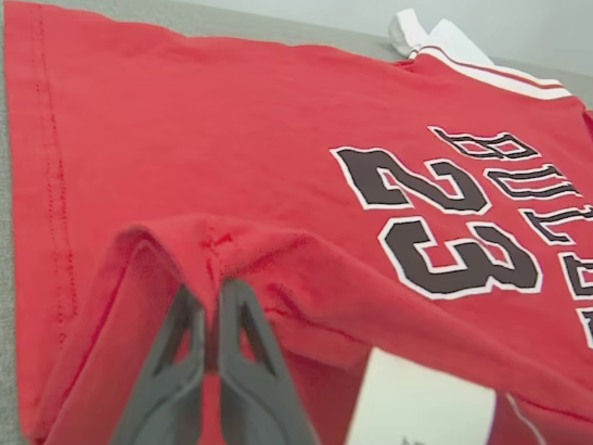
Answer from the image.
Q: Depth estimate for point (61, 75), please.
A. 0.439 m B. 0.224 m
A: B
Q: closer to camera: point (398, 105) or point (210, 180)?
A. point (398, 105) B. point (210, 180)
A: B
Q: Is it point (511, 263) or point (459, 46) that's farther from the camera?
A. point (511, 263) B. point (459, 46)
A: B
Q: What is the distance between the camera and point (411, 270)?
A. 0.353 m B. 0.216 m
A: B
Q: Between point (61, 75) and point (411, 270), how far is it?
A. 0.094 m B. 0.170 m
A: B
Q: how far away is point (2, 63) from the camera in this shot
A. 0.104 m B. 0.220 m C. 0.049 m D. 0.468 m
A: B
